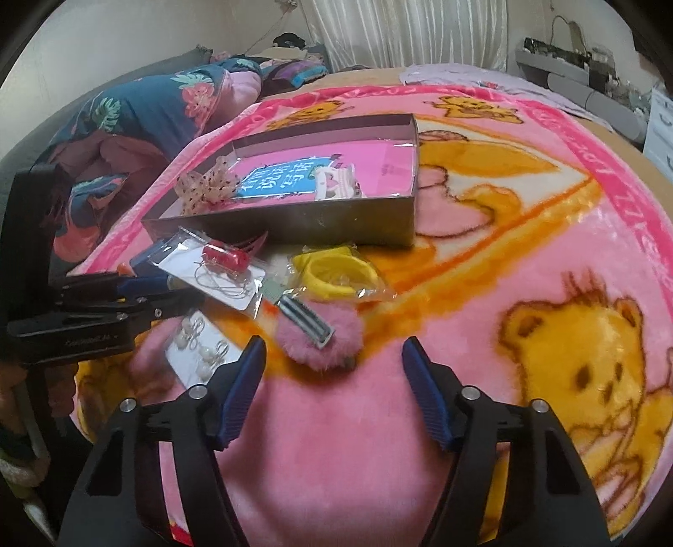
From where the picture was taken, the grey open box at (319, 221) is about 17.6 cm away.
From the camera's viewpoint, the farther of the pearl earring card at (201, 349) and the pink fluffy clip at (319, 336) is the pearl earring card.
In this photo, of the spot at (517, 144) and the bagged red earring card at (226, 263), the one closer to the camera is the bagged red earring card at (226, 263).
The distance separating the pink fluffy clip at (319, 336) and the bagged red earring card at (226, 263) is roughly 9.3 cm.
The photo places the spot at (221, 182) at a depth of 28.6 cm.
